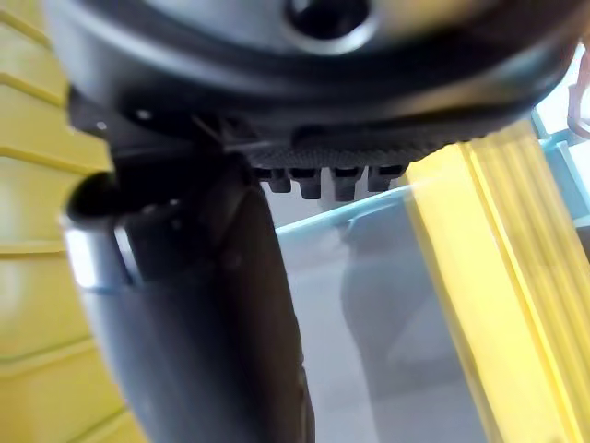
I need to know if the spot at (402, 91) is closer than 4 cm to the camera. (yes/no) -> No.
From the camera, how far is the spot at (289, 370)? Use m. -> Estimated at 0.092 m.
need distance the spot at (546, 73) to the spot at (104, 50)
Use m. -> The distance is about 0.098 m.
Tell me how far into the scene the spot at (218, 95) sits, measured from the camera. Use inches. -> It's roughly 2.5 in from the lens.
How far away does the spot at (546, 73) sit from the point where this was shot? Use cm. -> Approximately 6.3 cm.
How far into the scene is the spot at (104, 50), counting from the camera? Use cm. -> Somewhere near 5.9 cm.
